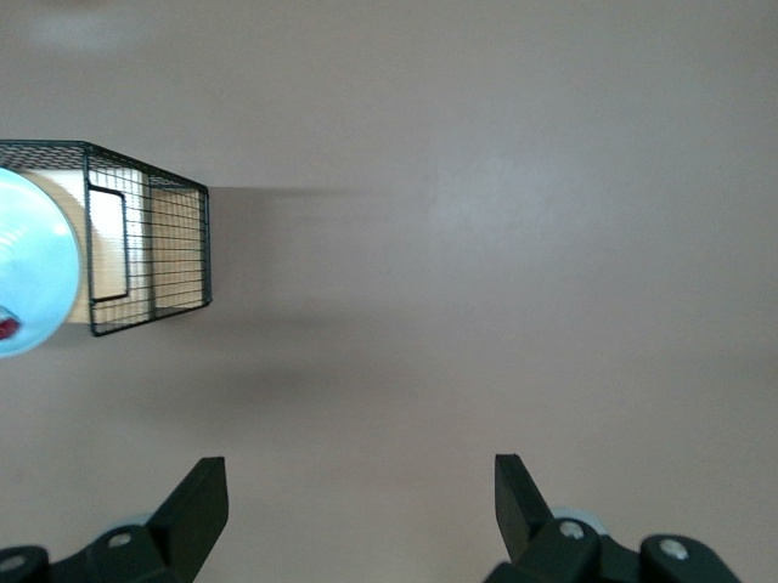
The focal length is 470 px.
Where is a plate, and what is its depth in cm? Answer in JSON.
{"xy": [39, 248], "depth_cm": 45.8}
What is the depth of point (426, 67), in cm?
59.0
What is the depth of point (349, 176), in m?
0.605
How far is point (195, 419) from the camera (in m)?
0.640
